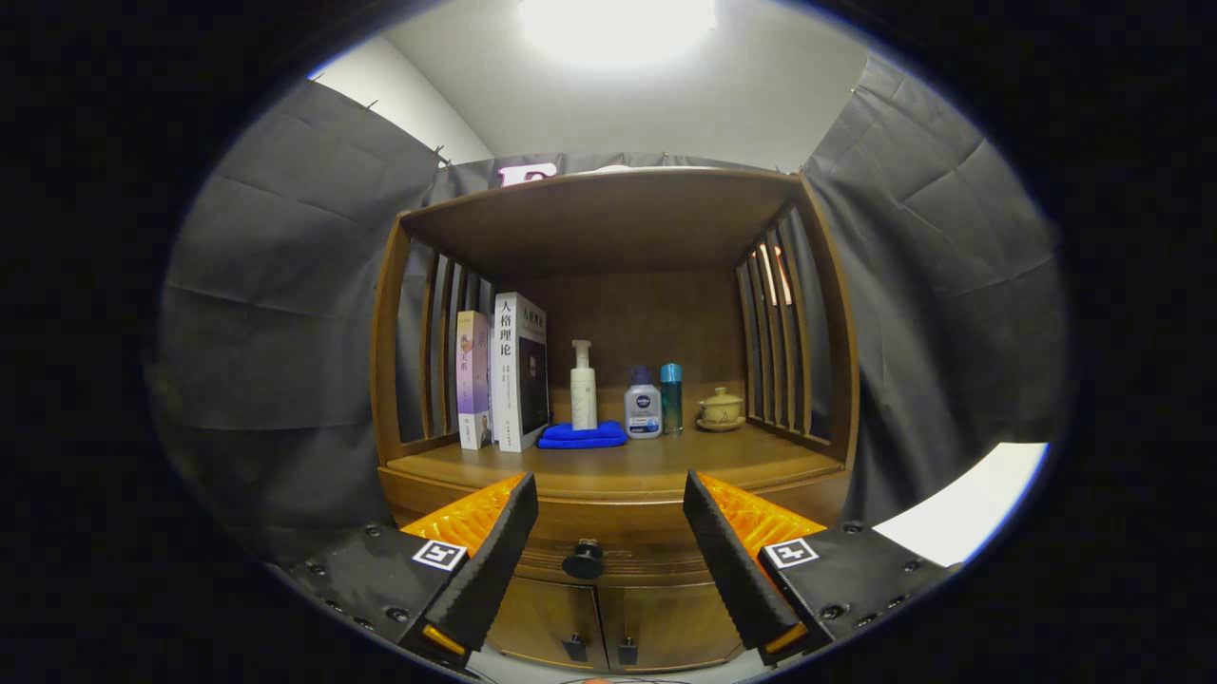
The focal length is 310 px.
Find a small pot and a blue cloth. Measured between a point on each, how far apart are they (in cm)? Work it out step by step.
Small pot: pixel (720, 407), depth ~ 50.3 cm
Blue cloth: pixel (559, 438), depth ~ 44.9 cm
Gap across the image ~ 26.6 cm
Depth gap = 50.3 - 44.9 = 5.4 cm
Total distance = sqrt(gap across the image**2 + depth gap**2) = sqrt(26.6**2 + 5.4**2) = 27.1 cm
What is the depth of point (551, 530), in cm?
25.7
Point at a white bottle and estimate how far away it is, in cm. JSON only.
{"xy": [581, 373], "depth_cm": 51.9}
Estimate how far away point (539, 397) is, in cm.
52.0
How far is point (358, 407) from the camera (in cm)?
64.4
